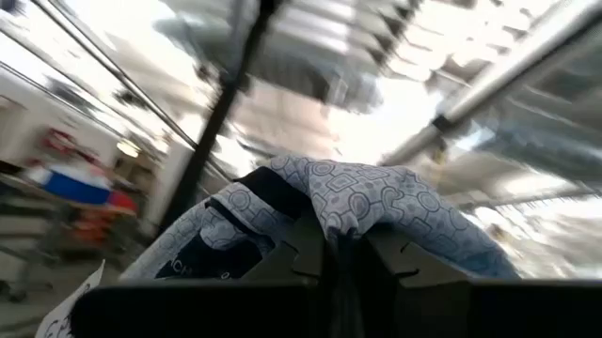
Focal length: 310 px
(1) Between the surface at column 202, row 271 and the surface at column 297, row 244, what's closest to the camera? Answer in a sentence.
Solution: Out of the surface at column 202, row 271 and the surface at column 297, row 244, closest to the camera is the surface at column 297, row 244.
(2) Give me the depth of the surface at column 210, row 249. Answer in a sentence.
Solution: The camera is separated from the surface at column 210, row 249 by 0.100 m.
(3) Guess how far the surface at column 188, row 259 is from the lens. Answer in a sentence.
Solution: By my estimate, the surface at column 188, row 259 is 0.100 m from the camera.
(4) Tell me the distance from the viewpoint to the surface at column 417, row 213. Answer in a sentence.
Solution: Seen from the camera, the surface at column 417, row 213 lies at a depth of 0.085 m.
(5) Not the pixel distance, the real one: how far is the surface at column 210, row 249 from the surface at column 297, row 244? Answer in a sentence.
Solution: The estimated distance from the surface at column 297, row 244 to the surface at column 210, row 249 is 0.040 m.
